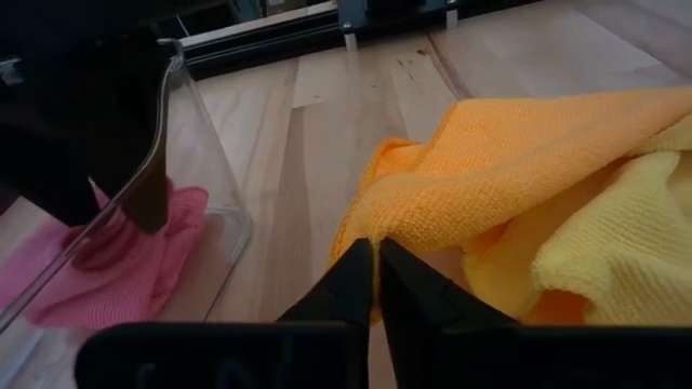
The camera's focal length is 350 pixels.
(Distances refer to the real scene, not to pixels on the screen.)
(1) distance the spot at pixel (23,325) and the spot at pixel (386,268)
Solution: roughly 22.5 centimetres
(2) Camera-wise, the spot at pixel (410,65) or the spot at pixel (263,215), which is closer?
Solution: the spot at pixel (263,215)
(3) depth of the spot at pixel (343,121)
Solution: roughly 27.8 centimetres
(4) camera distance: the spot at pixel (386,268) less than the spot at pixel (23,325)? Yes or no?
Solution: yes
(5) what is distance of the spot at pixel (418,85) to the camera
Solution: roughly 29.3 centimetres
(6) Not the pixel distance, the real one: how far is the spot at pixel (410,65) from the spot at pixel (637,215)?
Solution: roughly 25.0 centimetres
